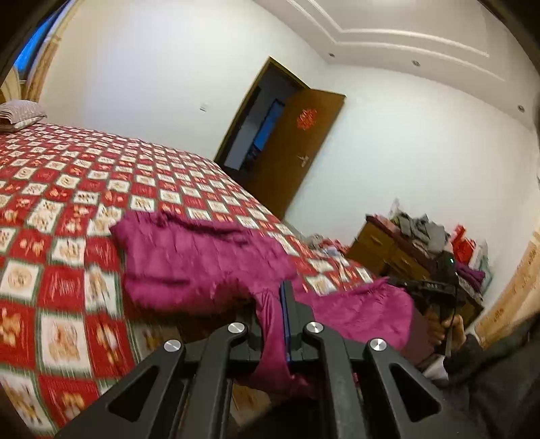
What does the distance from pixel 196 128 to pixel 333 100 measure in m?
1.827

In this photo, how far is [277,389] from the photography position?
0.074 m

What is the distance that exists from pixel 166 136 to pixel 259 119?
2.868m

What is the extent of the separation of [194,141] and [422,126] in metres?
2.654

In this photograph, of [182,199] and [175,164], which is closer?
[182,199]

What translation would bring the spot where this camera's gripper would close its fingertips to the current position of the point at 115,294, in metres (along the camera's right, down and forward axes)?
(-0.242, 0.061, 0.114)

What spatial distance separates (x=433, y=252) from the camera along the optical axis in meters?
1.142

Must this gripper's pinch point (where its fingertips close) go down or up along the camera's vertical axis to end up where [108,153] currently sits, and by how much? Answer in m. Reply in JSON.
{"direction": "up", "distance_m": 0.409}

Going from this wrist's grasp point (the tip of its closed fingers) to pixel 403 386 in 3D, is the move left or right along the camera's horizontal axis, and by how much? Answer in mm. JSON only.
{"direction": "right", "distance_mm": 45}

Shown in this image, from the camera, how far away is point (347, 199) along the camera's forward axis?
2198 millimetres

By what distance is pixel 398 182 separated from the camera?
176.4 centimetres

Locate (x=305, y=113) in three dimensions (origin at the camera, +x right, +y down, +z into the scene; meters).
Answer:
(0.479, -1.709, 2.597)

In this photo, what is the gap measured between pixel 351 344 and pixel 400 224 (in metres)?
1.663

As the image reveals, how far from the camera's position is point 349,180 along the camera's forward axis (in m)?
2.197

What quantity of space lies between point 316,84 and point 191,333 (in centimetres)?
354.3

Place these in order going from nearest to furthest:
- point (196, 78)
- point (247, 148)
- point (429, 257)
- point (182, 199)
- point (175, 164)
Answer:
point (182, 199) < point (175, 164) < point (429, 257) < point (196, 78) < point (247, 148)

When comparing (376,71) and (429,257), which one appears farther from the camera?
(376,71)

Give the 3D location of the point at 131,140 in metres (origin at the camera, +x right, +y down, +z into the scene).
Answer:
(-0.952, -0.621, 1.064)

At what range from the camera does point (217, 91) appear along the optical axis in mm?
2032

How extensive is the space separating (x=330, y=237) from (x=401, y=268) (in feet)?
3.554

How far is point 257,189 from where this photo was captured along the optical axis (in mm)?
3186

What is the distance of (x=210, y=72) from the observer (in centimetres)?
182.1

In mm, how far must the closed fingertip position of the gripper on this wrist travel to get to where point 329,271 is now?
596

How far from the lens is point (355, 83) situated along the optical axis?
216.2 cm

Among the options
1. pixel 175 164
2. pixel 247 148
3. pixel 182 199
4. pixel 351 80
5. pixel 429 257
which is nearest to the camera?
pixel 182 199

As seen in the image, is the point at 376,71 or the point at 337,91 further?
the point at 337,91

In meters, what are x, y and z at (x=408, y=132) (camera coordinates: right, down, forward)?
(1.451, -1.070, 1.676)
